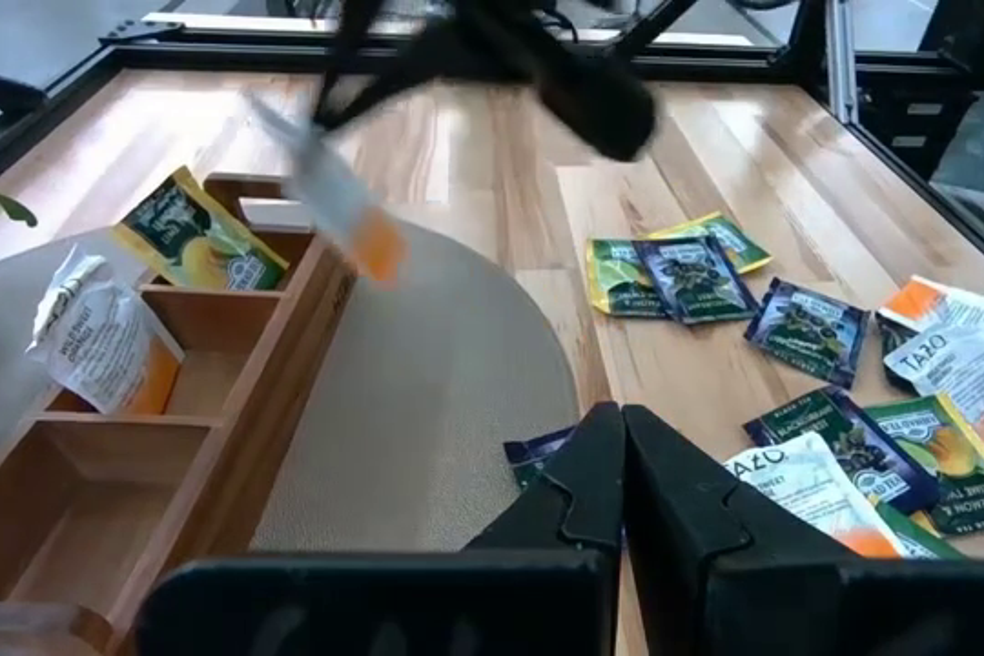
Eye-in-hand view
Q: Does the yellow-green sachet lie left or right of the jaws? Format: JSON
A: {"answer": "left"}
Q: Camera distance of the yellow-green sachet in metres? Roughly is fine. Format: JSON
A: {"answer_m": 0.30}
